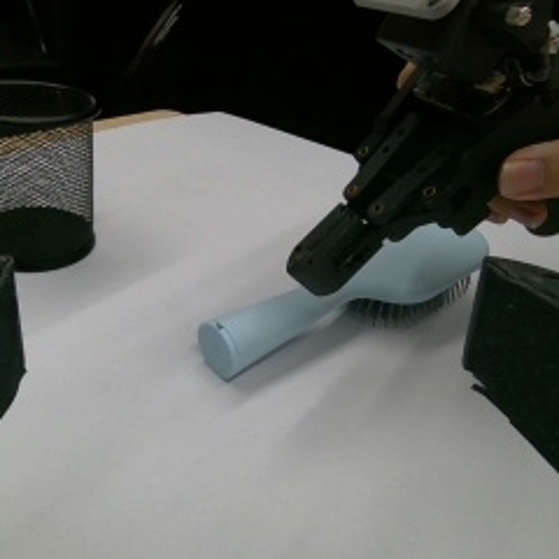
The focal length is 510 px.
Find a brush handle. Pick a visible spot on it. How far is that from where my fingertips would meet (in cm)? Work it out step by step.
Where the fingertips would meet: pixel (254, 313), depth ≈ 11.4 cm
Brush handle: pixel (243, 334), depth ≈ 25.5 cm
Ahead = object depth − fingertip depth = 25.5 − 11.4 = 14.1 cm
Right of the fingertips ≈ 0.7 cm
Down from the fingertips ≈ 2.0 cm
Total distance = √(ahead² + right² + down²) = √(14.1² + 0.7² + 2.0²) = 14.3 cm
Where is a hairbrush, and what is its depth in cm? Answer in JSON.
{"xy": [413, 278], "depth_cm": 30.6}
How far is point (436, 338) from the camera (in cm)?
31.9
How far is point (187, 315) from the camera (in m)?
0.308
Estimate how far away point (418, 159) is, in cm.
22.6
